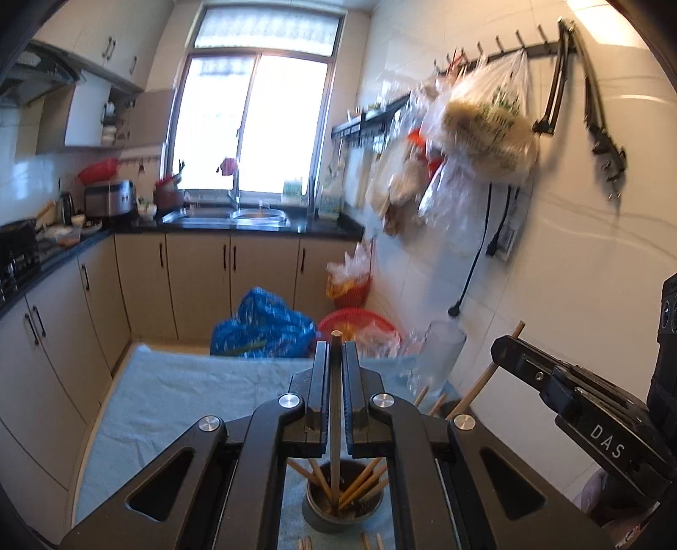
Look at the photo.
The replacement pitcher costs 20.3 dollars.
Which one's further back, point 202,373 or point 358,468? Answer: Point 202,373
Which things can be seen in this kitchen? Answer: There are cabinets, a sink, a window, a rice cooker, hanging plastic bags, a blue plastic bag, a clear pitcher, a dark cup of sticks and a black gripper.
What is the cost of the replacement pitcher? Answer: 20.3 dollars
Does point 452,235 appear deeper in the image than the table near 178,398? Return a boolean. Answer: True
How much distance lies between the table near 178,398 and point 444,302, point to point in metres? Answer: 0.746 metres
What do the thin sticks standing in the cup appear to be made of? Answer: They appear to be made of wood or bamboo.
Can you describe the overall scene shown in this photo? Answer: This is a kitchen with pale cabinets, dark countertops and a bright window above the sink. In front is a surface covered in light blue cloth, where a gripper is holding a wooden stick over a dark cup of similar sticks. Plastic bags hang from a rack on the tiled wall to the right.
So how far away from us is point 541,411 in this picture in metres? Answer: 0.379 metres
